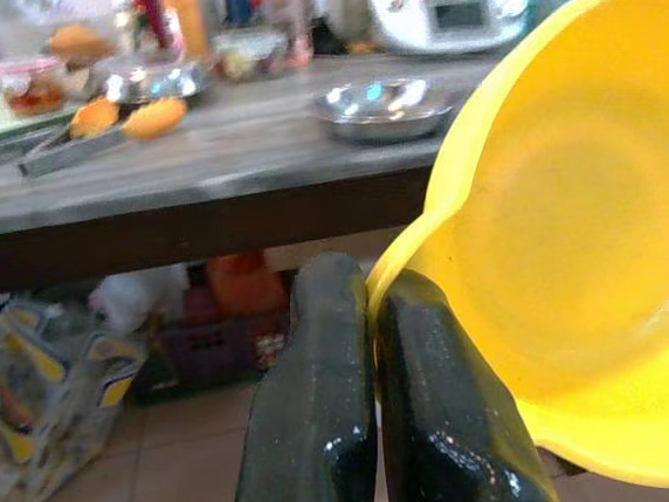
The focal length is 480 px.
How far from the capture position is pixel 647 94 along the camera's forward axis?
0.132m

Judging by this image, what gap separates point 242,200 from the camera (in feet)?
1.416

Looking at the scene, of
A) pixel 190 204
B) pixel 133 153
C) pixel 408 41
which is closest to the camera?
pixel 190 204

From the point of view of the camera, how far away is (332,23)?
0.948m

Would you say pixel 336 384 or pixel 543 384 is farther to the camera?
pixel 543 384

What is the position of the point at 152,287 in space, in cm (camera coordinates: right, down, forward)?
(-40.9, 8.2, 107.1)

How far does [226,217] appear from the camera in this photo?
0.439 meters

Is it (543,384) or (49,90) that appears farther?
(49,90)

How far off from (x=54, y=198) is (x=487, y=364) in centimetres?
43.3

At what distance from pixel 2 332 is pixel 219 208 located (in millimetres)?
703

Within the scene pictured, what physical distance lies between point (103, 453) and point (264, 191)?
88.5cm

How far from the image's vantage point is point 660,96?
0.435ft

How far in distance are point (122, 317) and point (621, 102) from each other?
102.6 cm

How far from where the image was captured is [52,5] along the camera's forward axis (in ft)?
2.826

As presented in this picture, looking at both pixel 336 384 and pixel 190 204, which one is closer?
pixel 336 384

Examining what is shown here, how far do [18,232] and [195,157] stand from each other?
0.547 ft

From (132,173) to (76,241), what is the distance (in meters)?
0.079

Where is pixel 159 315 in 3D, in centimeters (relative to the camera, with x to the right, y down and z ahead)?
(-39.5, 14.5, 107.3)

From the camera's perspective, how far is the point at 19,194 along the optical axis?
420 millimetres

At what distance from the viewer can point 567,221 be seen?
14.3cm

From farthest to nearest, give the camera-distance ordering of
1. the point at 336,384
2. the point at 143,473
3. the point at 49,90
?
the point at 143,473 → the point at 49,90 → the point at 336,384

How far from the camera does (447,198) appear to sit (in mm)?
86

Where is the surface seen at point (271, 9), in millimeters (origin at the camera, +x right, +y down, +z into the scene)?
(-110, -425, 839)
